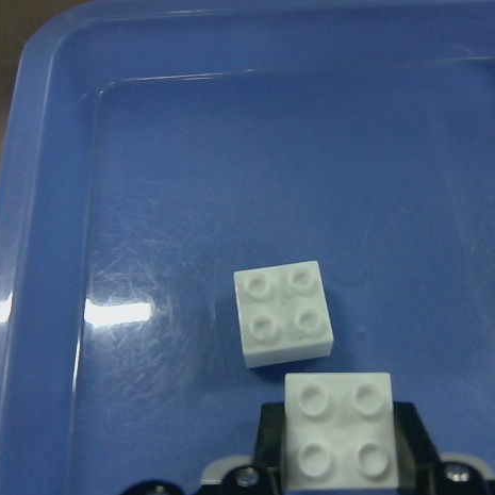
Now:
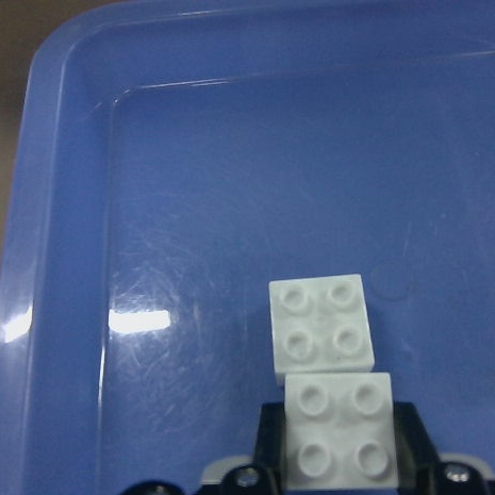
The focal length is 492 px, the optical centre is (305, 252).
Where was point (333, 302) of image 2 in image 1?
[294, 287]
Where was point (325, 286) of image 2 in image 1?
[285, 274]
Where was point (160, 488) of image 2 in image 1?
on the gripper
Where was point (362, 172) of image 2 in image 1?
[330, 167]
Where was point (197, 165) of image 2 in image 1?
[176, 155]
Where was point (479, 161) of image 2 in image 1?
[439, 160]
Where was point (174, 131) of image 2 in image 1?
[155, 122]
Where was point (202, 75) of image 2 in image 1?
[185, 70]
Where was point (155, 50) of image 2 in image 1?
[140, 45]
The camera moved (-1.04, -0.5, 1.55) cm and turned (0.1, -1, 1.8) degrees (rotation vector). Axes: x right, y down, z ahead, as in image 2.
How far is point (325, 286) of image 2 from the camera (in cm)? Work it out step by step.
Same point in image 1: (285, 274)
Lens distortion: small
Corrected for the turn = (285, 274) rotated by (-0.1, 1, -1.8) degrees = (294, 275)
Disparity in x = 294 − 325 = -31 px
Pixels from centre = 294 − 305 = -11 px
Depth = (focal length × move right − pixels from centre × move ahead) ÷ disparity = (492 × (-1.04) − (-11) × 1.55) ÷ (-31) = (-511.68 − (-17.05)) ÷ (-31) = -494.63 ÷ (-31) = 16.0 cm
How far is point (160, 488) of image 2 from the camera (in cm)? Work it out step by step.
Same point in image 1: it moves with the camera, so can't triangulate
Estimated depth ≈ 10.6 cm
